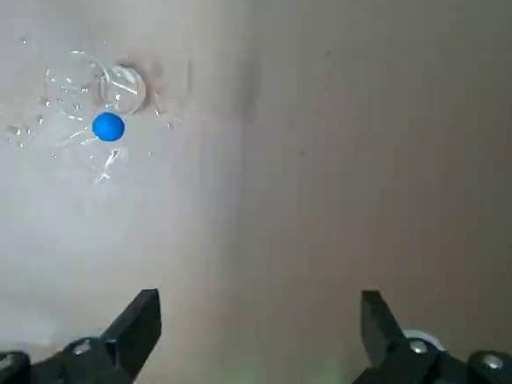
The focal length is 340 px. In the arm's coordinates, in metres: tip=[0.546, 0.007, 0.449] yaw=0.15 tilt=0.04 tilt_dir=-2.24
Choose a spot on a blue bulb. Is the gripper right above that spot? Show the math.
Blue bulb: at (108, 126)
Going straight down, the gripper lands at: (286, 168)
Gap right in the image ≈ -0.197 m
Gap up in the image ≈ 0.076 m
Image right, in the arm's axes = (cos(yaw), sin(yaw)) = (cos(0.15), sin(0.15)) = (0.989, 0.149)
Image up, in the arm's axes = (-sin(yaw), cos(yaw)) = (-0.149, 0.989)
Move = gap right · image right + gap up · image up = -0.197 · (0.989, 0.149) + 0.076 · (-0.149, 0.989) = (-0.206, 0.046) m
Target = tip + move = (0.546, 0.007) + (-0.206, 0.046) = (0.340, 0.053) m
Distance to move = √((-0.206)² + 0.046²) = 0.211 m
Lined up (within 0.02 m)? 0.211 ≥ 0.02, so no
